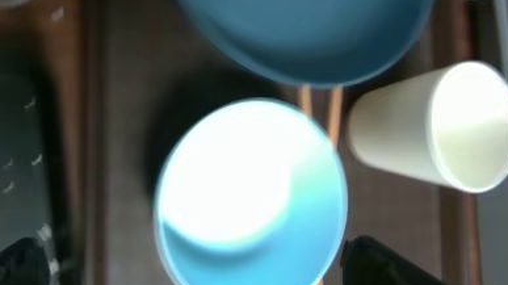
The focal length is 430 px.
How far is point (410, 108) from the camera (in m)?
0.258
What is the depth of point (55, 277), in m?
0.083
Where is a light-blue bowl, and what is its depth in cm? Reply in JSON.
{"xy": [246, 277], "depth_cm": 26.0}
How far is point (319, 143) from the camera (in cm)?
25.8
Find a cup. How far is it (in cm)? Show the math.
Location: (432, 146)
Endpoints: (422, 179), (452, 66)
Span in pixels = √((452 − 422)² + (179 − 66)²) = 117 px
True span ≈ 7.0 cm
Distance from the camera = focal length × true span ÷ span in pixels = 430 × 7.0 ÷ 117 = 25.7 cm
